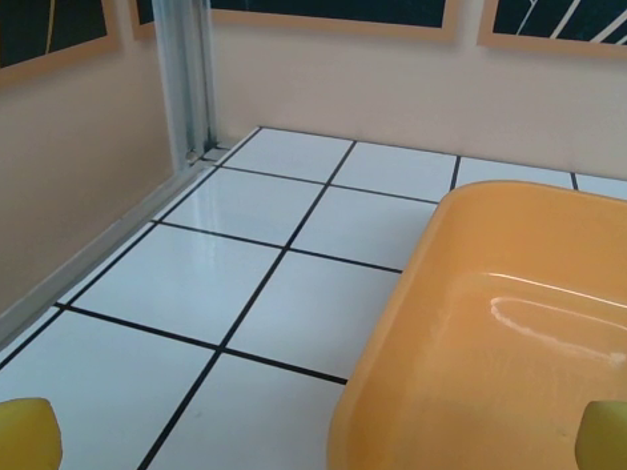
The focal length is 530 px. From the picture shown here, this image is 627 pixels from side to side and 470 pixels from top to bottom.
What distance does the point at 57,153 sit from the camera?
381mm

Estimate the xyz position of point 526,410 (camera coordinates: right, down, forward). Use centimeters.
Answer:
(10.1, 8.3, 24.8)

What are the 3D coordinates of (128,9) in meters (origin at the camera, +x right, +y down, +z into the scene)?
(-0.153, -0.186, 0.432)

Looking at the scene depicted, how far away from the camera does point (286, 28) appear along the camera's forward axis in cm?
48.4

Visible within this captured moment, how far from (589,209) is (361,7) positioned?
26.7 centimetres

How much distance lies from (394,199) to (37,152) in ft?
0.867

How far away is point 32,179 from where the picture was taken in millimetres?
361

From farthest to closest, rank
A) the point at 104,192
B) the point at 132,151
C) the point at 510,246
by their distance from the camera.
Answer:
the point at 132,151 → the point at 104,192 → the point at 510,246

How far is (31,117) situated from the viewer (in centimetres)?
35.2

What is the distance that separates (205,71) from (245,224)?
0.214 meters

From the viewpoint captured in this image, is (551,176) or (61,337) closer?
(61,337)

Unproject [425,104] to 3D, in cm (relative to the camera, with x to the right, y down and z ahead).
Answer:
(10.2, -11.9, 48.0)

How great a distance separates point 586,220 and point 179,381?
24.0cm

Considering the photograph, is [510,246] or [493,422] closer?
[493,422]

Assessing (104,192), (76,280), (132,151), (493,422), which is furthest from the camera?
(132,151)

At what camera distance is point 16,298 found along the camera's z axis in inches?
14.07

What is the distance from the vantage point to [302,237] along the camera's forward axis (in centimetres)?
37.0

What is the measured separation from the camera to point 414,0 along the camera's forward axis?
0.439 metres

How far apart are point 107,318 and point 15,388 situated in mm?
58

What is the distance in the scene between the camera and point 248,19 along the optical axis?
1.608 feet

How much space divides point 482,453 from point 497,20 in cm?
34.4

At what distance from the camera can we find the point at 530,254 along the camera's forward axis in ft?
1.058

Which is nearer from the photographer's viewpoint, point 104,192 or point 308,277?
point 308,277
